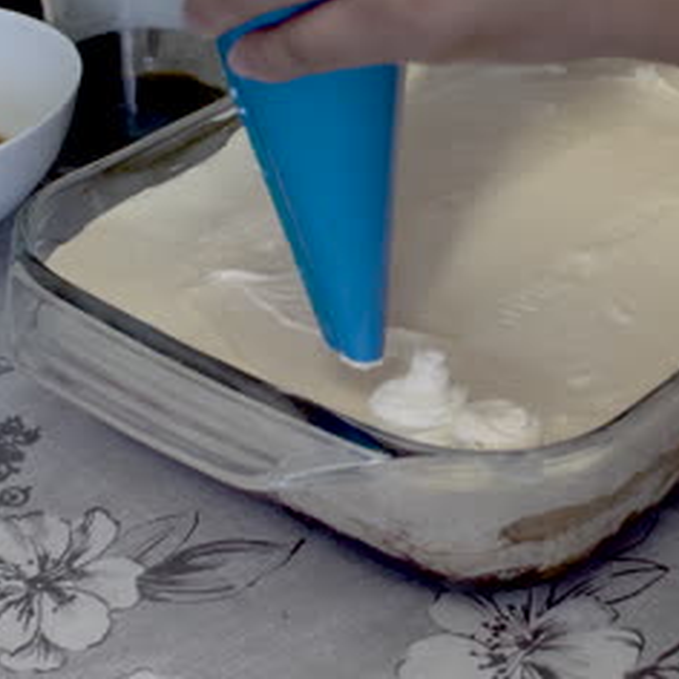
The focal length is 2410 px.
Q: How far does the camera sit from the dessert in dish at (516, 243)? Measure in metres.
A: 0.881 m
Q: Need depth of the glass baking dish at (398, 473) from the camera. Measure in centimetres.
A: 74.0 cm
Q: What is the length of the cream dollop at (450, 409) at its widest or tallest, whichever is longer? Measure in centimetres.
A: 5.5 cm
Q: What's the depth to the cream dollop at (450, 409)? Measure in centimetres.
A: 77.7 cm
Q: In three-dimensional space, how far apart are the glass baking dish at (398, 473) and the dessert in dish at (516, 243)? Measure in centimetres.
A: 16.4 cm
